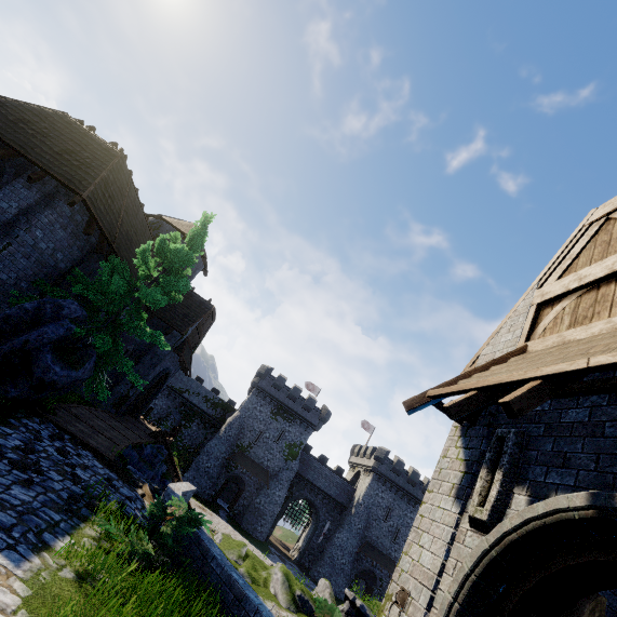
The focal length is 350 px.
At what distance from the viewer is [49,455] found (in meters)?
8.68

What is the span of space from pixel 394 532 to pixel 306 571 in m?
12.2

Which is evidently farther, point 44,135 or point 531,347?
point 44,135

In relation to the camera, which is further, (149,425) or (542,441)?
(149,425)

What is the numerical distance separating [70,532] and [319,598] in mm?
18603

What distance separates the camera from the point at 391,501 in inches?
1848

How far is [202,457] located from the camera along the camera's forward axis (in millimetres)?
43027

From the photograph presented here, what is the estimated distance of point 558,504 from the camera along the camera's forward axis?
3244mm

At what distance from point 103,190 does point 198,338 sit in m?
15.9

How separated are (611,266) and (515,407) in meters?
3.09

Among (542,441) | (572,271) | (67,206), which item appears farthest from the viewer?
(67,206)

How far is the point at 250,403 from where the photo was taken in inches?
1849

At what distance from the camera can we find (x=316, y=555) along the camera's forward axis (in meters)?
45.9

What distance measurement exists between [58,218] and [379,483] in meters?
48.0

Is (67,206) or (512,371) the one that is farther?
(67,206)

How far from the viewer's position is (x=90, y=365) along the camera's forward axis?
1184 cm

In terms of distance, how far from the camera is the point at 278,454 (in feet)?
150

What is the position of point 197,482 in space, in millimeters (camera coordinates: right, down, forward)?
(-13086, 20426, 41670)

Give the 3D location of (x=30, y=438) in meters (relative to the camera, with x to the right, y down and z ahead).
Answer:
(-7.02, 3.27, 8.99)

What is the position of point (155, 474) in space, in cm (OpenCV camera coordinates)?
(-769, 832, 1777)

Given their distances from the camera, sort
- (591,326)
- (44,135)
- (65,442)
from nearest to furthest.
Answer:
1. (591,326)
2. (65,442)
3. (44,135)

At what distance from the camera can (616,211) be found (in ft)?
18.4

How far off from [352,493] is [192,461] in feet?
72.6
